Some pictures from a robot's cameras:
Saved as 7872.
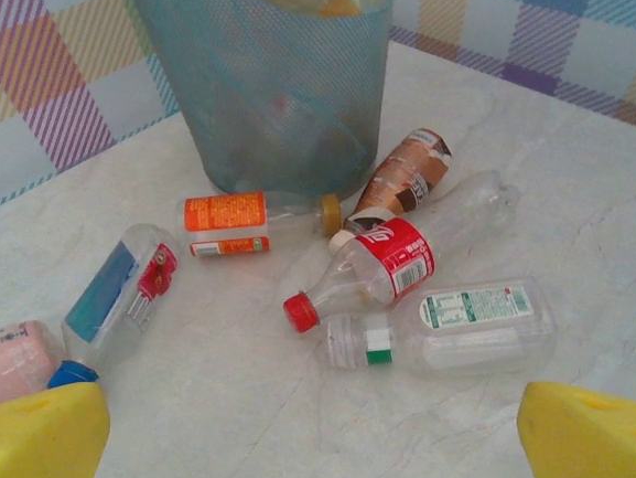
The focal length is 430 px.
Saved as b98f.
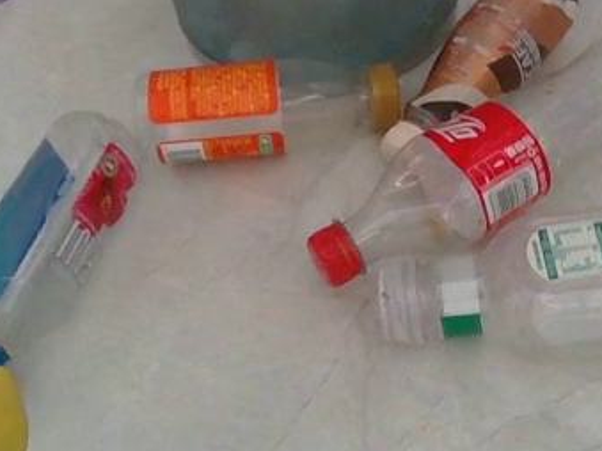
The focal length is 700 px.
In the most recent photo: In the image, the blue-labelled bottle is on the left.
